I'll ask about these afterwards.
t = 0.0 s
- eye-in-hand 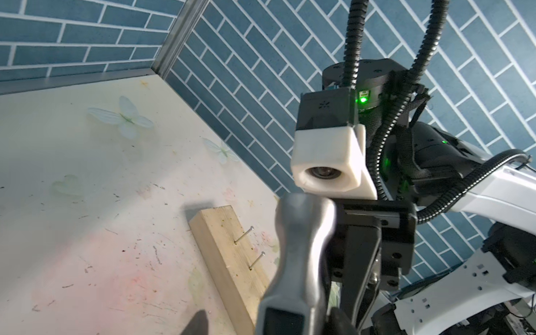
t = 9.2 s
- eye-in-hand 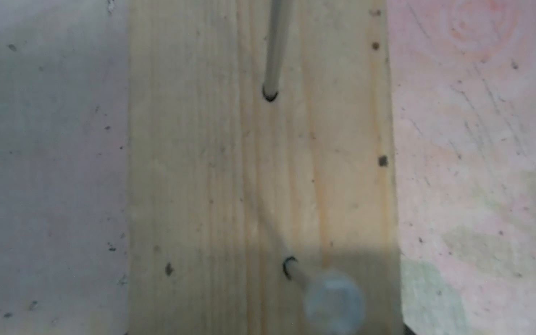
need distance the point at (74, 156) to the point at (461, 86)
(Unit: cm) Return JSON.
{"estimate_cm": 18.0}
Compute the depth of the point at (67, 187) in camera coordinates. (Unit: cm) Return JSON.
{"estimate_cm": 10.6}
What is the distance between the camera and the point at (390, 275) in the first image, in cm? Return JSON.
{"estimate_cm": 17.6}
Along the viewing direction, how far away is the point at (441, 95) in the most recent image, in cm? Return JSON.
{"estimate_cm": 11.5}
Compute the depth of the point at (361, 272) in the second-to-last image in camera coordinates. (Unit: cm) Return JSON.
{"estimate_cm": 14.4}
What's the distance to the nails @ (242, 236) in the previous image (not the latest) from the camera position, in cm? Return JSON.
{"estimate_cm": 45.1}
